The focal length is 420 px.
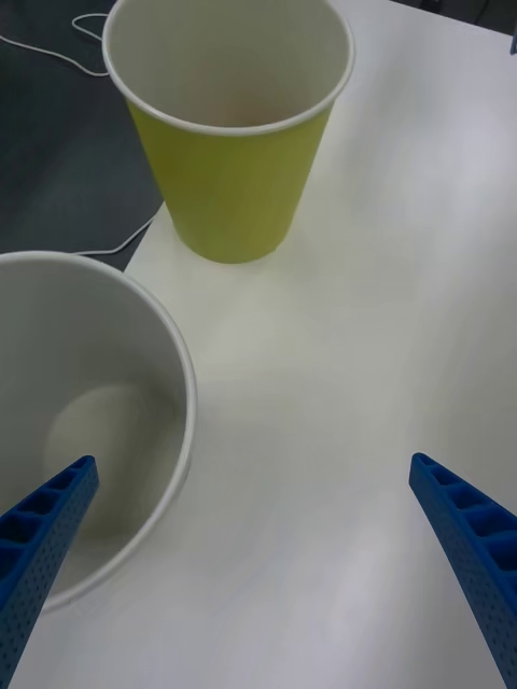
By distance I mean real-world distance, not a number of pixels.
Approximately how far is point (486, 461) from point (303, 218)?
37.7 cm

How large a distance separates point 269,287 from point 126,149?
135.2 cm

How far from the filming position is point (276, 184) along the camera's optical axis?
1.315 ft

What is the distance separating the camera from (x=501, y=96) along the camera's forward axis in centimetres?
67.9

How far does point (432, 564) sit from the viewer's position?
43.5 cm

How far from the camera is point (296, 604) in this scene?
0.42m

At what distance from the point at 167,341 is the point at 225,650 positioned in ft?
1.05

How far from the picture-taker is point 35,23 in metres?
1.86

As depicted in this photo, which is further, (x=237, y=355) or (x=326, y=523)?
(x=237, y=355)

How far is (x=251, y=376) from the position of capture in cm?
49.4

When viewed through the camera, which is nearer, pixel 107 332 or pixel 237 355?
pixel 107 332

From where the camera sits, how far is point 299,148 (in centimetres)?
36.5

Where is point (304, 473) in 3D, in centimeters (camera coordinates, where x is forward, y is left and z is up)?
(45.9, -5.1, -13.7)

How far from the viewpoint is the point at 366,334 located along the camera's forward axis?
0.52 metres

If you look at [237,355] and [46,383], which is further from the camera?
[237,355]

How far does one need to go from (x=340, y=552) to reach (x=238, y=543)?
0.11m

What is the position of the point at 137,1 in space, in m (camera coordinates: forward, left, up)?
(0.372, 0.106, 0.306)
